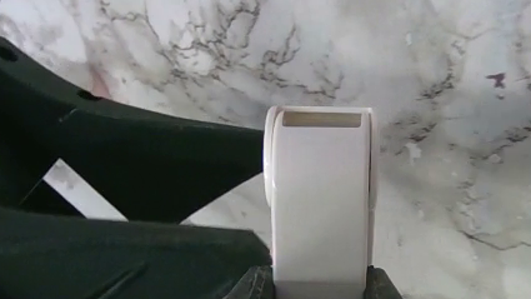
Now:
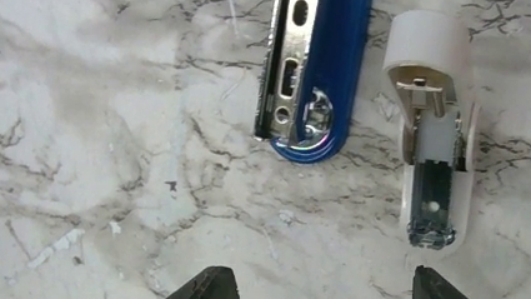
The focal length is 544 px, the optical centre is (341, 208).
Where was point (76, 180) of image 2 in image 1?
[363, 94]
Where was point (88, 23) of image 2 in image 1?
out of view
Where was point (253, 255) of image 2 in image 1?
out of view
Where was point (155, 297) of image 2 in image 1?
[468, 241]
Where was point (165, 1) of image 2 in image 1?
out of view
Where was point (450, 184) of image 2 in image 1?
out of view
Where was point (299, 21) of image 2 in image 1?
out of view
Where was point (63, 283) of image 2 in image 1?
hidden
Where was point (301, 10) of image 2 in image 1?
out of view
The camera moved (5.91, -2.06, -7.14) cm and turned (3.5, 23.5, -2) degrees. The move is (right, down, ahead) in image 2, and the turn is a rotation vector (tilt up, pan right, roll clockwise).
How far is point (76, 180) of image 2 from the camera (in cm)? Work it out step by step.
In image 1: (363, 94)
Lens distortion: small
Without the rotation = (363, 94) rotated by (-3.5, -23.5, 2) degrees = (135, 119)
Disparity in y = 119 - 180 = -61 px
Pixels from centre = 119 - 208 = -89 px
Depth = (focal length × move down - pixels from centre × move ahead) / disparity = (544 × (-2.06) - (-89) × (-7.14)) / (-61) = (-1120.64 - 635.46) / (-61) = -1756.1 / (-61) = 28.8 cm
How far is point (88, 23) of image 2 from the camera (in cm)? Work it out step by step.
In image 1: out of view, so can't triangulate
Depth by eye ≈ 25.5 cm
